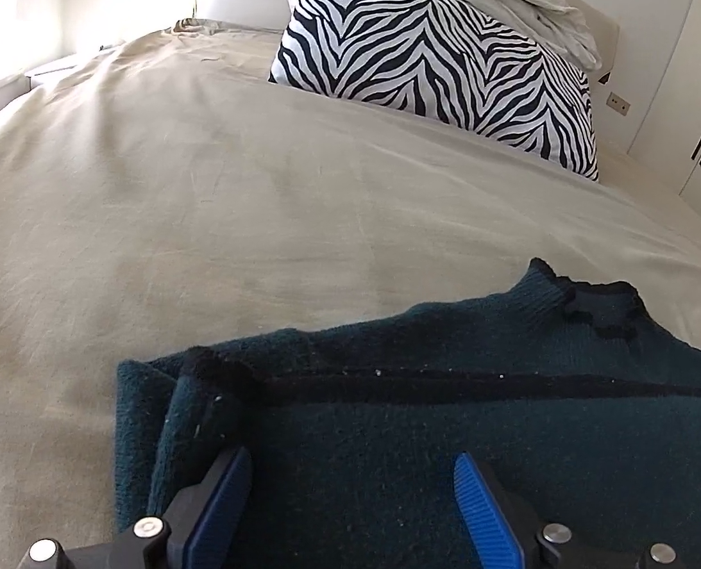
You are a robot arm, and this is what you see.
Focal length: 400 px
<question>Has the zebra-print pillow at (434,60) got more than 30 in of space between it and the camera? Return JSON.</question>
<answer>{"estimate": false}</answer>
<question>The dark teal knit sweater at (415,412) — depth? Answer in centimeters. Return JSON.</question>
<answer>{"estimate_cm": 12.3}</answer>
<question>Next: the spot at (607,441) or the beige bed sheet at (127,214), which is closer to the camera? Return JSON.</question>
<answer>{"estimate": "spot at (607,441)"}</answer>
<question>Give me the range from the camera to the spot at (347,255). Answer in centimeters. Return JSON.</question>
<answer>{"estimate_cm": 20.7}</answer>
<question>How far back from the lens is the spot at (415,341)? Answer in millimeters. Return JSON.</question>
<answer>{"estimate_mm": 157}</answer>
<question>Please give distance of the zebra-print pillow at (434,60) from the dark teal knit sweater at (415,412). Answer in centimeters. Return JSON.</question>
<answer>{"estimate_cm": 58.1}</answer>
